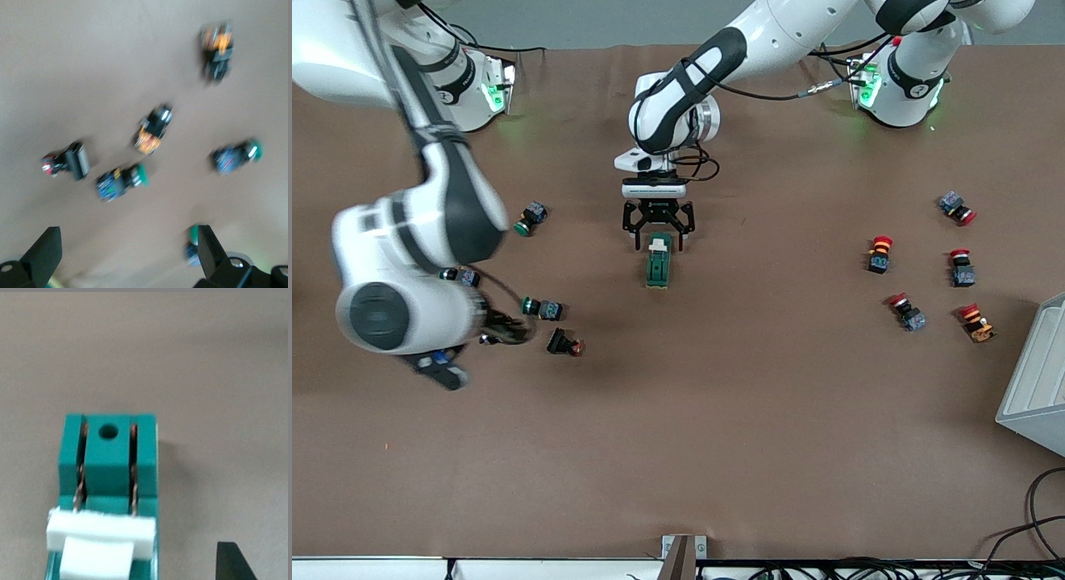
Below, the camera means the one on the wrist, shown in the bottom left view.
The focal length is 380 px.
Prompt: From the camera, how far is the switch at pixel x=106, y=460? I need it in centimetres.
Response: It's 15.1 cm away.

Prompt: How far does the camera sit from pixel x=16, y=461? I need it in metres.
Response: Approximately 0.206 m.

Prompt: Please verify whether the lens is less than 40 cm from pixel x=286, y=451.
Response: yes

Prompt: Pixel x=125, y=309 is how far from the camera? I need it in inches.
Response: Pixel x=125, y=309 sits about 11.4 in away.

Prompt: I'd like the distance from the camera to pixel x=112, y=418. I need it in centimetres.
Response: It's 16.3 cm away.

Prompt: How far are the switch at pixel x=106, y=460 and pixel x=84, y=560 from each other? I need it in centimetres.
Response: Looks like 3.9 cm.

